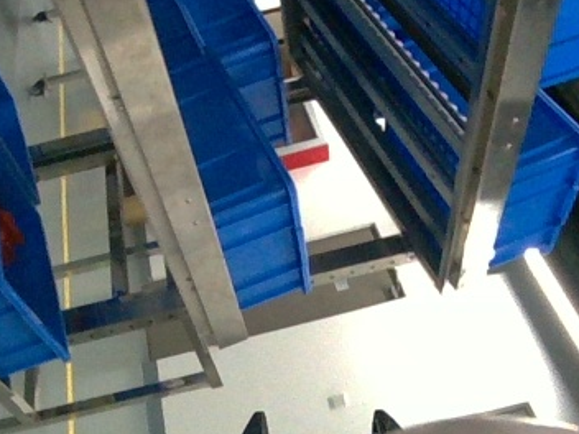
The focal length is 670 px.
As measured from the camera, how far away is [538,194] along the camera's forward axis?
1.29 metres

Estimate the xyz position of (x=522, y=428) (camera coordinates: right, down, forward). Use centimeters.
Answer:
(2.6, 2.4, 7.3)

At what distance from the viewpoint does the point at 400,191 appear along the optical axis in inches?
63.47

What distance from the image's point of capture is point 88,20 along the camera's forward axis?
760 mm

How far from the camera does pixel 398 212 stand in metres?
1.58

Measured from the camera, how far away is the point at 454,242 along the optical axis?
4.301 feet

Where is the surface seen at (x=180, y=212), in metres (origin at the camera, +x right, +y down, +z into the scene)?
(-0.174, -0.006, 1.043)

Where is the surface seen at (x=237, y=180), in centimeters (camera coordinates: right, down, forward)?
(-9.1, -6.3, 115.6)

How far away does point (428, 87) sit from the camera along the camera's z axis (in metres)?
1.30

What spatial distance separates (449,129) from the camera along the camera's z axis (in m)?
1.23

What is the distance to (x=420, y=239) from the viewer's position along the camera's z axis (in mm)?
1522

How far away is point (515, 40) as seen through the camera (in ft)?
3.07

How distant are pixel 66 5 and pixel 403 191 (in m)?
0.98
